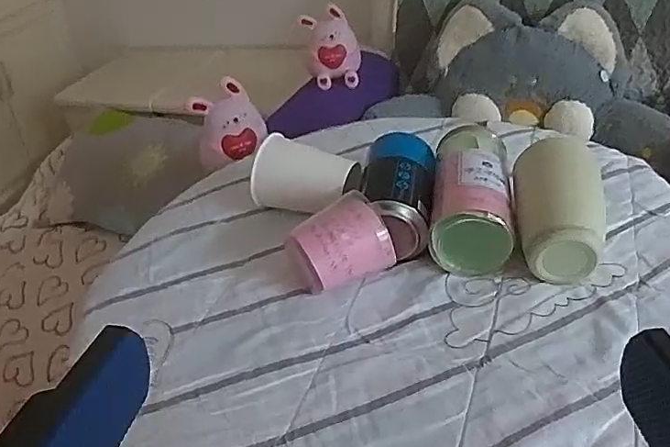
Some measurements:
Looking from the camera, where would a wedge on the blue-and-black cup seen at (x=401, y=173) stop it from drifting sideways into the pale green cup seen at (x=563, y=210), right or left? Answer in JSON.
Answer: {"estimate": "right"}
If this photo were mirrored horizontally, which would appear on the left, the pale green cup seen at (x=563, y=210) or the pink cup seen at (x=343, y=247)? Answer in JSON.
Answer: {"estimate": "the pale green cup"}
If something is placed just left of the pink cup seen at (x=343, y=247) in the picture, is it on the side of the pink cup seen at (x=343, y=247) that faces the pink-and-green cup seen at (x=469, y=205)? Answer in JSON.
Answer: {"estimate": "no"}
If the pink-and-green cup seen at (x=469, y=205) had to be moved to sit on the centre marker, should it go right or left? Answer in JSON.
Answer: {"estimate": "left"}
